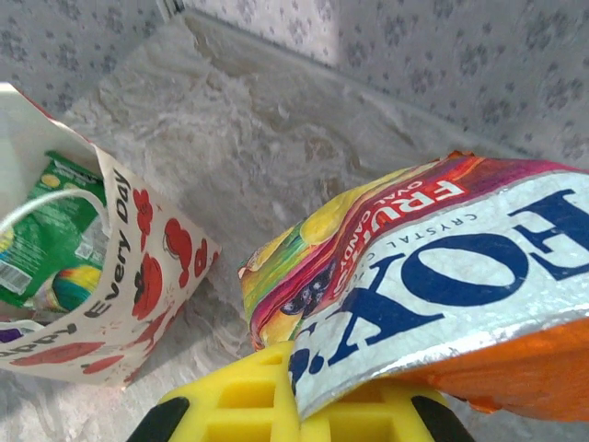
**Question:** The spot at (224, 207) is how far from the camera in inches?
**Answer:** Close to 20.5 inches.

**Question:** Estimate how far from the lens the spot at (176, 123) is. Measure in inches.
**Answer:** About 23.4 inches.

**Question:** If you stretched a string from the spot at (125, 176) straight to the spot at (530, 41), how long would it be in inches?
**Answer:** Straight line: 18.2 inches.

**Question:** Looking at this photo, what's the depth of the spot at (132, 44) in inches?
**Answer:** 28.9 inches, roughly.

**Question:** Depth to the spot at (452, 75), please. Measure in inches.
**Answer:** 20.1 inches.

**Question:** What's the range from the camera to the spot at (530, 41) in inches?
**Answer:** 16.3 inches from the camera.

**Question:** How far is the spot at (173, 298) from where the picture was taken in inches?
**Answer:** Depth: 13.8 inches.

